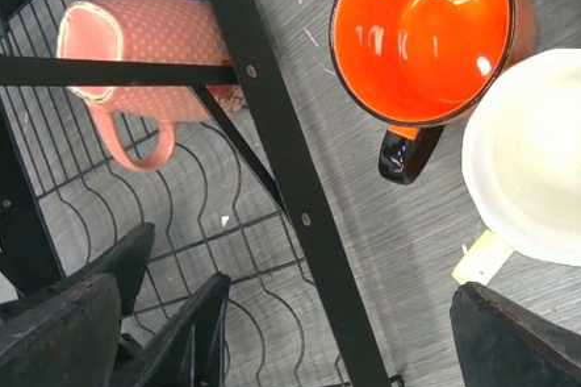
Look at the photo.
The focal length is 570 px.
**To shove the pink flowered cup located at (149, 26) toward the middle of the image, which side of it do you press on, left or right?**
left

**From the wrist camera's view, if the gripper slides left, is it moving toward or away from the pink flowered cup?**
toward

